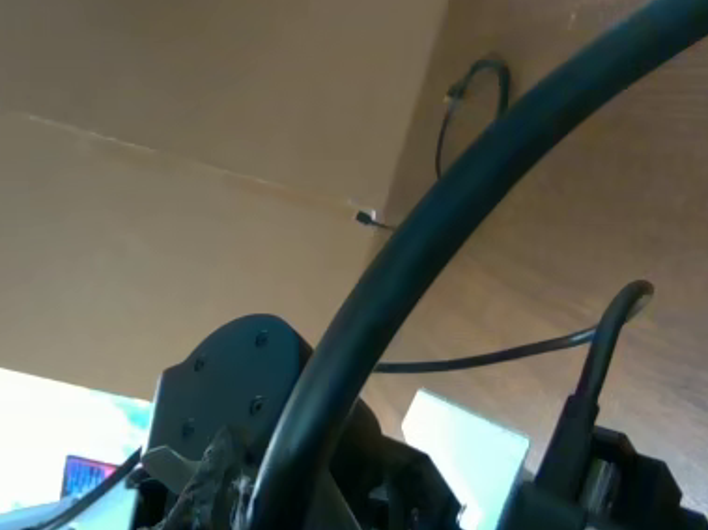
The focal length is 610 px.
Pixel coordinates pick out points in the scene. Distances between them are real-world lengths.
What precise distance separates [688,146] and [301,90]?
0.615 m

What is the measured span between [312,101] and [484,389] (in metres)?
0.540

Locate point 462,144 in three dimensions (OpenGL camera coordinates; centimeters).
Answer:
(13.1, 15.0, -77.4)

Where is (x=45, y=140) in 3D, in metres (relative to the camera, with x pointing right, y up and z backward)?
(-0.469, 0.189, -0.862)

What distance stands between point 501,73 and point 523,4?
0.263 feet

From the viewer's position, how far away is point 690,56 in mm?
453

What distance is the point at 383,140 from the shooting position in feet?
3.224

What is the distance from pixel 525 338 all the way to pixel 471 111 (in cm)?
33.4

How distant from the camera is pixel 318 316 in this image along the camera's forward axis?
102.3cm

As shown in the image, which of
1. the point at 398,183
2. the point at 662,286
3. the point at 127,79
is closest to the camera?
the point at 662,286

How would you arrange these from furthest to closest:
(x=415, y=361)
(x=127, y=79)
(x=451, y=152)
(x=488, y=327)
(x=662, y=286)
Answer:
(x=127, y=79)
(x=451, y=152)
(x=415, y=361)
(x=488, y=327)
(x=662, y=286)

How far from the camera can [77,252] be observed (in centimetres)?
90.8

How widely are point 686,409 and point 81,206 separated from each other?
0.817 m

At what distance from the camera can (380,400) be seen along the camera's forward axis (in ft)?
2.708

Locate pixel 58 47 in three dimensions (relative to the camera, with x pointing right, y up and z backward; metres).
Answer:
(-0.438, 0.324, -0.838)

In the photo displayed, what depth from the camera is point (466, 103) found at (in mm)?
791

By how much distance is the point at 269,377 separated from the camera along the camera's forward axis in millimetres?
200

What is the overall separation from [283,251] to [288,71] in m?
0.283

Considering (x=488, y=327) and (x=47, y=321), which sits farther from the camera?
(x=47, y=321)

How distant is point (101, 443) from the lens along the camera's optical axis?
99.53 inches

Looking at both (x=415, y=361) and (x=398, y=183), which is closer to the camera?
(x=415, y=361)

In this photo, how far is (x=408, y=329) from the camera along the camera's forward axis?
0.794 m

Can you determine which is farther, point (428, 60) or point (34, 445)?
point (34, 445)
